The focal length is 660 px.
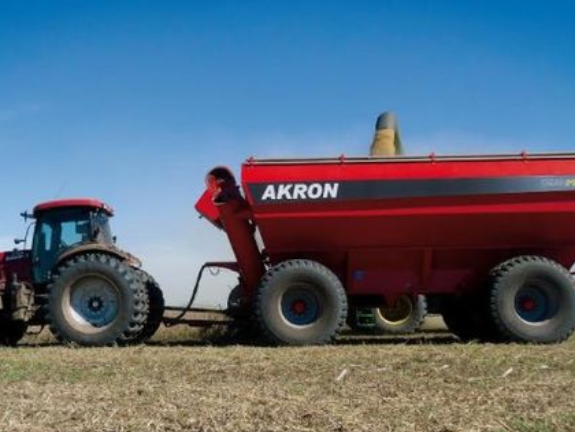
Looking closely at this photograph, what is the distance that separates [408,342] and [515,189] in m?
2.58

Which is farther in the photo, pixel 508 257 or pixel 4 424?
pixel 508 257

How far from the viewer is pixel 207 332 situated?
10.9 meters

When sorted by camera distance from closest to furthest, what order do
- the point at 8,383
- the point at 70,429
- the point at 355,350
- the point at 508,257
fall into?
the point at 70,429 → the point at 8,383 → the point at 355,350 → the point at 508,257

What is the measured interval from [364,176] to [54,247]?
485 centimetres

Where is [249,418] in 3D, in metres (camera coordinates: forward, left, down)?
(4.25, 0.24, 1.30)

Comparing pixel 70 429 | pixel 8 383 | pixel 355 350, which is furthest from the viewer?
pixel 355 350

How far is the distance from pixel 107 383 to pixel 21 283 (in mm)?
4667

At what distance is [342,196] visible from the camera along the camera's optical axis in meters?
8.72

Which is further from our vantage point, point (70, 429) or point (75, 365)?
point (75, 365)

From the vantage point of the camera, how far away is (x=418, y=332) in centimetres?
1199

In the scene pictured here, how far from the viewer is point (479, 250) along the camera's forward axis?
30.2ft

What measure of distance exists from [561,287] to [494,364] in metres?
2.87

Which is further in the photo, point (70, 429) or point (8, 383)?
point (8, 383)

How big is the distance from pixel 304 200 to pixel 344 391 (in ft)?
13.0

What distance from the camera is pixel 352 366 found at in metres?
6.36

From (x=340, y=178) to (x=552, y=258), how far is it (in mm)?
3264

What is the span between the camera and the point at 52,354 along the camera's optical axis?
7.85 metres

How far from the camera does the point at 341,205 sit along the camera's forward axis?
8744 millimetres

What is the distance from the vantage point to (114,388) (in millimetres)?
5364

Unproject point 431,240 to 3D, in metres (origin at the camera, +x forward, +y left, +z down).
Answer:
(9.04, -1.97, 0.33)

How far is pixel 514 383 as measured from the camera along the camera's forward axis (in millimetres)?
5342

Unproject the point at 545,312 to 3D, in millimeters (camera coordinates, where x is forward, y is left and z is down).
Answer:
(8882, -3427, 1272)
